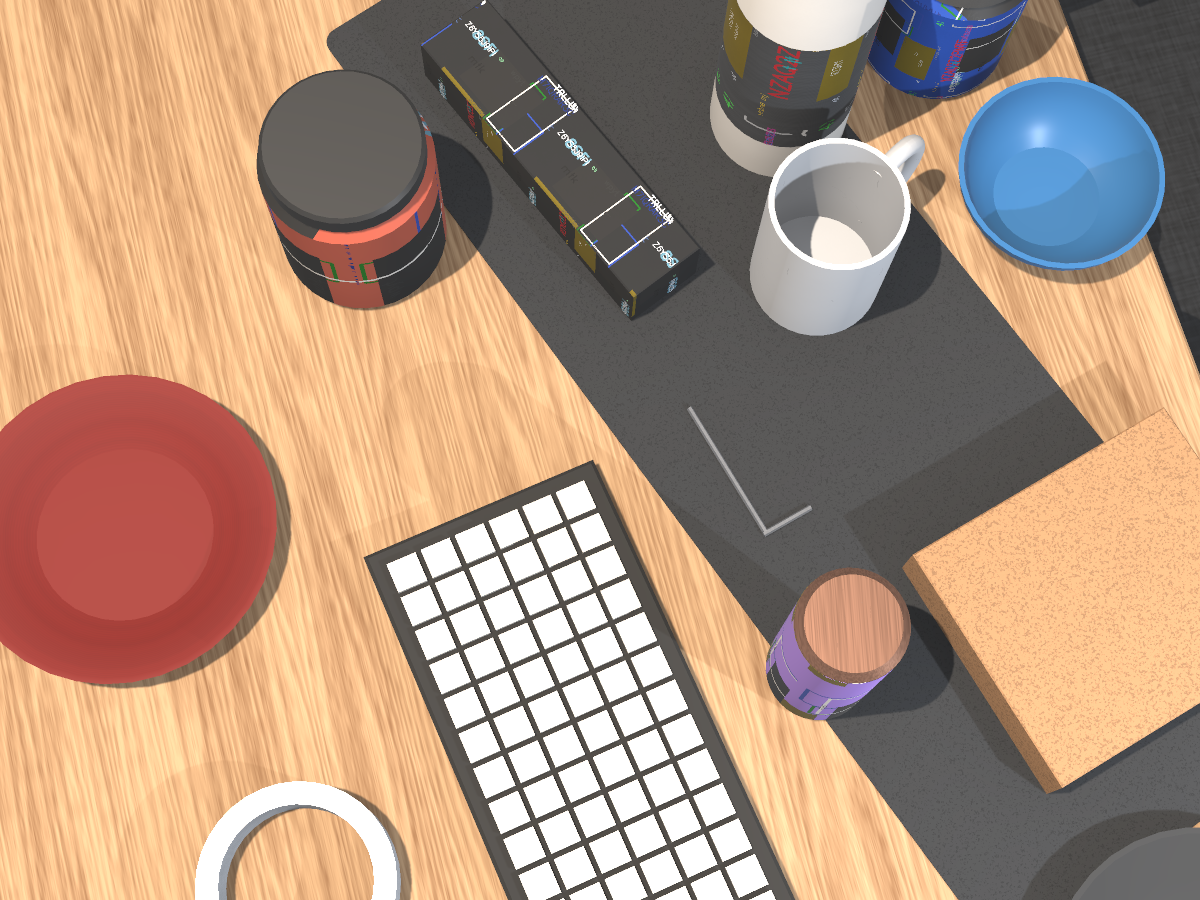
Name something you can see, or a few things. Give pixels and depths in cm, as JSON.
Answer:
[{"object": "plate", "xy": [128, 528], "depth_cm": 100.3}, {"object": "jar", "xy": [352, 188], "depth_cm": 93.2}]

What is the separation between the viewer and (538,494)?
100.2 cm

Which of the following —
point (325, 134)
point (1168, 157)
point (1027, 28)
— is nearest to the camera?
point (325, 134)

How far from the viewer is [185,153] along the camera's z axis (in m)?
1.064

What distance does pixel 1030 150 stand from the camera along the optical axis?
1070mm

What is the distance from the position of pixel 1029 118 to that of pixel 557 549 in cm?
35.7

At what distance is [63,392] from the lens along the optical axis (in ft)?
3.292

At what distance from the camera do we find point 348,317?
1041 mm

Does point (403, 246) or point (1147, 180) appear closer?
point (403, 246)

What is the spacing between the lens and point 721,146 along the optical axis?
1.068 meters

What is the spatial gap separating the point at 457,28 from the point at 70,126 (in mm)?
224

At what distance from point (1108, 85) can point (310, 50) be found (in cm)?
107.6

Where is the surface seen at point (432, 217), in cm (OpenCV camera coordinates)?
(-8.6, -11.9, 98.6)

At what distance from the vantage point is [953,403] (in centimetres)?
103.3

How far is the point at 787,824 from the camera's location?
973 mm

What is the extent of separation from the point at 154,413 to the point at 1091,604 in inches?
19.45

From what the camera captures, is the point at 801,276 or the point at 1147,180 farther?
the point at 1147,180

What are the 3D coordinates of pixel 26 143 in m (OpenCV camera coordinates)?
(-0.318, -0.170, 1.064)
